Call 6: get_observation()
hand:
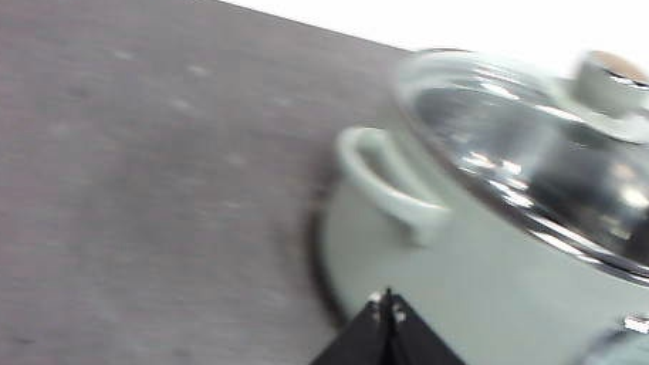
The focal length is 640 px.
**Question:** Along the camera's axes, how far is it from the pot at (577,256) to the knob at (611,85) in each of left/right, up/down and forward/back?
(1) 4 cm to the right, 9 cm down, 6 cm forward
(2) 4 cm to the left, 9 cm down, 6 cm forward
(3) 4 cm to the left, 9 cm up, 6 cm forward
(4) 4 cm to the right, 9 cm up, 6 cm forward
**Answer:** 4

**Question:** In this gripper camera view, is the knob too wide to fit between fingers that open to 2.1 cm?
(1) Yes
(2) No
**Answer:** 1

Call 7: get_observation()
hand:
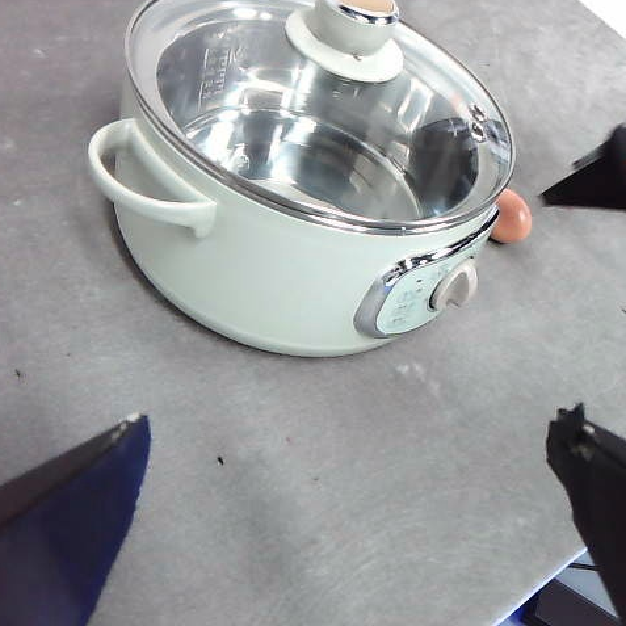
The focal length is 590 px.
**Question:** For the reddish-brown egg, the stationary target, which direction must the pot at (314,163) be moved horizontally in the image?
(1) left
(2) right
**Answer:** 2

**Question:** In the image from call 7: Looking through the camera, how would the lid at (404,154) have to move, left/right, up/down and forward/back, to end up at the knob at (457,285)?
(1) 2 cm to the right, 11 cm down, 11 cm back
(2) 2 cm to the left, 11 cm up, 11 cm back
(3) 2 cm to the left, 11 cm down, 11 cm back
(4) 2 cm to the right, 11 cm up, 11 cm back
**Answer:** 1

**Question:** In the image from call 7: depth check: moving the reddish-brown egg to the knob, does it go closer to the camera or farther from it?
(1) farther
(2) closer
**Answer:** 2

